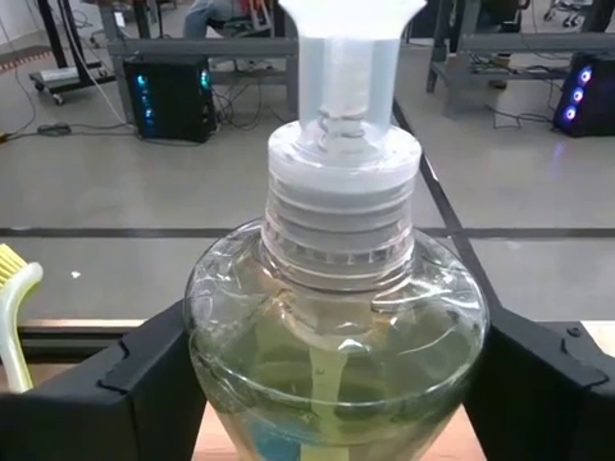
Distance from the fingertips to the soap bottle at pixel <333, 319>: 3.7 cm.
